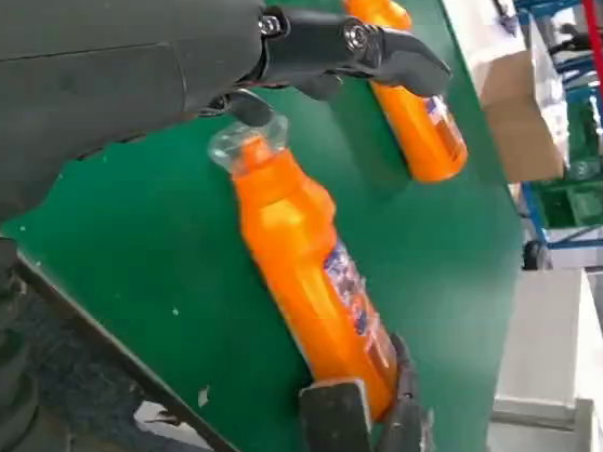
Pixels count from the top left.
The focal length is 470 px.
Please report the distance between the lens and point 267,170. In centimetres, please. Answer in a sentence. From the lens, point 267,170 is about 36.8 cm away.
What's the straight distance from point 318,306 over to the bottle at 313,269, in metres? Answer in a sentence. The estimated distance from the bottle at 313,269 to point 318,306 is 0.031 m.
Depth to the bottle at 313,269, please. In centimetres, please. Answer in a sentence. Looking through the camera, the bottle at 313,269 is about 38.2 cm away.
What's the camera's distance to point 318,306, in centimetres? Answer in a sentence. Measured from the camera, point 318,306 is 38.6 cm away.
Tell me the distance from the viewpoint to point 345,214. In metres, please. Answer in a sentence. The distance from the camera to point 345,214 is 0.532 m.
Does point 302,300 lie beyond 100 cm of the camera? no
